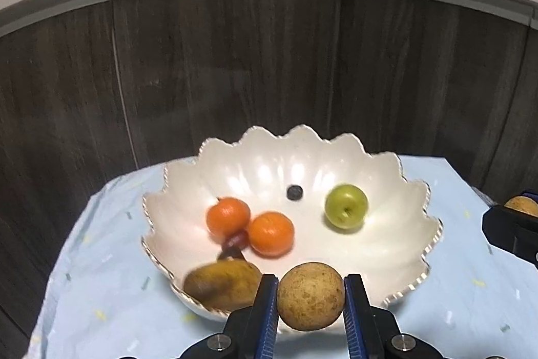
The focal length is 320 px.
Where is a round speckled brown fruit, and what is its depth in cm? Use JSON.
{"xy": [310, 297], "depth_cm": 10.3}
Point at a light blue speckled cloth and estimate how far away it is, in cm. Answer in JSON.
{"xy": [468, 291], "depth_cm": 28.9}
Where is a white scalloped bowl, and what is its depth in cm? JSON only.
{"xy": [396, 173], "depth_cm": 35.2}
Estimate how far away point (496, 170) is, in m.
0.452
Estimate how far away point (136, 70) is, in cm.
39.0
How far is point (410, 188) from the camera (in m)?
0.334
